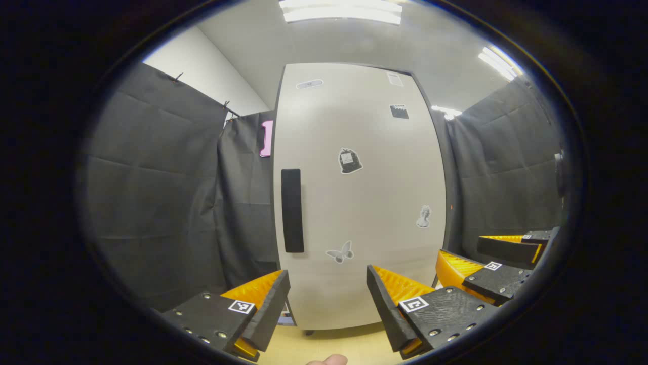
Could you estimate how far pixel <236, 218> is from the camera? 0.940 metres
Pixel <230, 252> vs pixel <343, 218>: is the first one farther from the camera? yes
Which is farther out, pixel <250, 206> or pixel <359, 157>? pixel <250, 206>
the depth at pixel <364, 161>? 0.210 metres
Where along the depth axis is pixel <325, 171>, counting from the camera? 0.208 metres
